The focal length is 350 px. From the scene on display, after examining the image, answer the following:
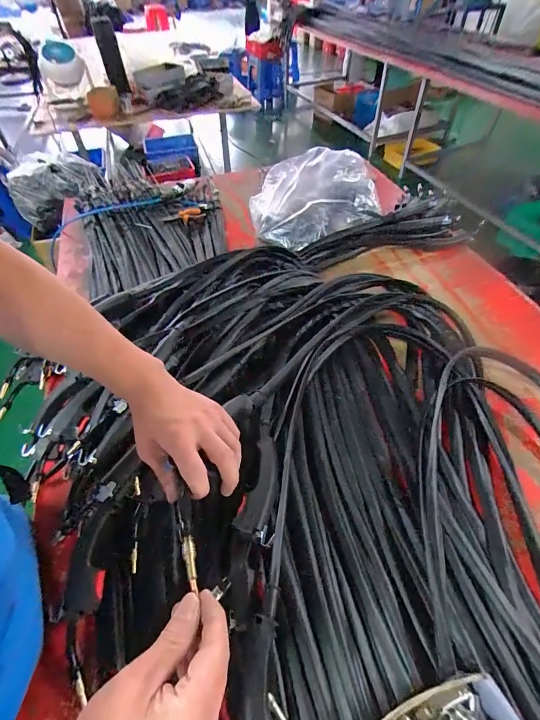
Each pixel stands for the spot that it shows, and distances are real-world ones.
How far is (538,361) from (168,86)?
2515mm

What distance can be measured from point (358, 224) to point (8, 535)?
1.091 m

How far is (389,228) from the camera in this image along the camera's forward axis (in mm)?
1069

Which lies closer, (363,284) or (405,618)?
(405,618)

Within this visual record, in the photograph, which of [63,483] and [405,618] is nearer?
[405,618]

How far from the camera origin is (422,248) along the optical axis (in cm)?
108.5

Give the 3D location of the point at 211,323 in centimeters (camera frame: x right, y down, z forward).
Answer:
(-12.7, -7.9, 75.7)

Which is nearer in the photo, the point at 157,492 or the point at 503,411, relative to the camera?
the point at 157,492

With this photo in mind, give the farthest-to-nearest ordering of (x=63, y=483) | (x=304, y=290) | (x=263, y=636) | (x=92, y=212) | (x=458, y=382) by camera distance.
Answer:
1. (x=92, y=212)
2. (x=304, y=290)
3. (x=458, y=382)
4. (x=63, y=483)
5. (x=263, y=636)

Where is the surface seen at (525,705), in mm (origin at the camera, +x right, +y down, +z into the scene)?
(318, 430, 439)

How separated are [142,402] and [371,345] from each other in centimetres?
57.1

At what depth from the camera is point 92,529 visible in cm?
53.6

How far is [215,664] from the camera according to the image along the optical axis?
0.783ft

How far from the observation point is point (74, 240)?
1.171 metres

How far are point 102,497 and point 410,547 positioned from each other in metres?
0.476

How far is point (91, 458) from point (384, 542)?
1.588ft

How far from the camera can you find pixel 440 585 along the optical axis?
523mm

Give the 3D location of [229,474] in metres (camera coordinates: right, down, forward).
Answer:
(-0.044, 0.123, 0.377)

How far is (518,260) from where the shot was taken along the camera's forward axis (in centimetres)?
222.7

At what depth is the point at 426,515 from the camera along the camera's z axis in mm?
572

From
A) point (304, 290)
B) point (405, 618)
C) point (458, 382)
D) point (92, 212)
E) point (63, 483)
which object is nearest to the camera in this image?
point (405, 618)

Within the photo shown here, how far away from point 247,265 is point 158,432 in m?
0.618

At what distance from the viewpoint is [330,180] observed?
114.2 cm
